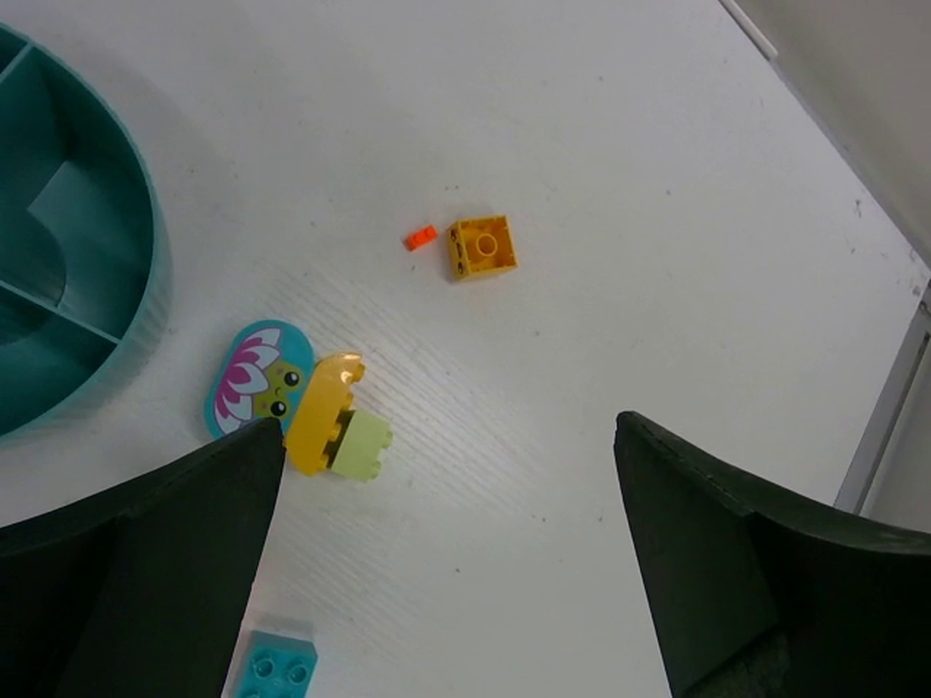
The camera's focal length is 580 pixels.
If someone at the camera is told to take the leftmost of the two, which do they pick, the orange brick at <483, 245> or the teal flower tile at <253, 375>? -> the teal flower tile
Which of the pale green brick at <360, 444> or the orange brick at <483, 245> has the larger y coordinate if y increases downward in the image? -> the pale green brick
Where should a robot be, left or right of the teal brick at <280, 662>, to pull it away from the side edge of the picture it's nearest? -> right
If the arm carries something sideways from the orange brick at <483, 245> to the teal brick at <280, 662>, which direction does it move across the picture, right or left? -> left
